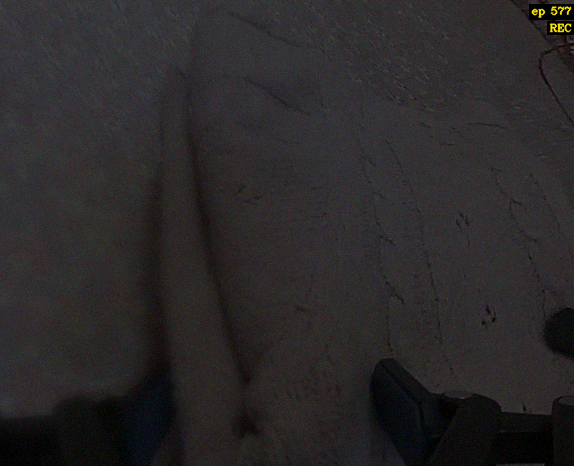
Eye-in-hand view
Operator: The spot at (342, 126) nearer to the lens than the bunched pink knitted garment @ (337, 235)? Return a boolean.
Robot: False
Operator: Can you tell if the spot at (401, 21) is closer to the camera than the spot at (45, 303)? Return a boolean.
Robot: False
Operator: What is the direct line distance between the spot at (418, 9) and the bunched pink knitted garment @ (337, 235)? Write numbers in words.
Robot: Forty-six centimetres.
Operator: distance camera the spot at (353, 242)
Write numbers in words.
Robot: Seventeen centimetres.
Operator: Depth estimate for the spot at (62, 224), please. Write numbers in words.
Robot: Eighteen centimetres.
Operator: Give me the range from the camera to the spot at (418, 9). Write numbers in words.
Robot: Fifty-three centimetres.
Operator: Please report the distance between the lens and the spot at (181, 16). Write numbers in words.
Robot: Thirty-one centimetres.
